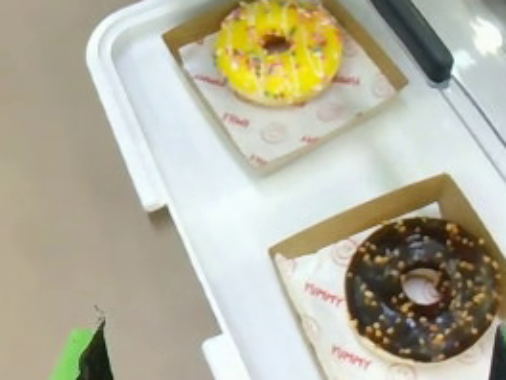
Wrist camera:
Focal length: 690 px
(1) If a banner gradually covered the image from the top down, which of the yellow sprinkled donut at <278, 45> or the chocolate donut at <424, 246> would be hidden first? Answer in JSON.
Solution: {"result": "the yellow sprinkled donut"}
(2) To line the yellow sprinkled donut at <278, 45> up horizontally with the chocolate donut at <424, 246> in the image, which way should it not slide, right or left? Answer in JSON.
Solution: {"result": "left"}
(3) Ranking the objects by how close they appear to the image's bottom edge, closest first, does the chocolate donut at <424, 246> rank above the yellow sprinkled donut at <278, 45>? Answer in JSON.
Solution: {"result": "yes"}
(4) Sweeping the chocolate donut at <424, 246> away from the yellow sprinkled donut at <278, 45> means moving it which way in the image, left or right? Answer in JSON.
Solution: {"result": "right"}
